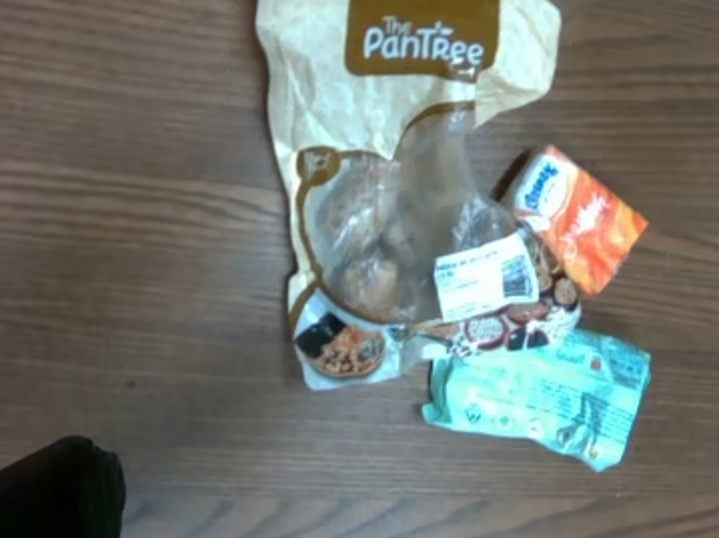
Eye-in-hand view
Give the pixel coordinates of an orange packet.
(x=579, y=215)

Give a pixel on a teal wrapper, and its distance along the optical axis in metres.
(x=547, y=395), 0.339 m

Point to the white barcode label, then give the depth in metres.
(x=489, y=277), 0.305 m

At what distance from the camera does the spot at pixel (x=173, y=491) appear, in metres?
0.339 m.

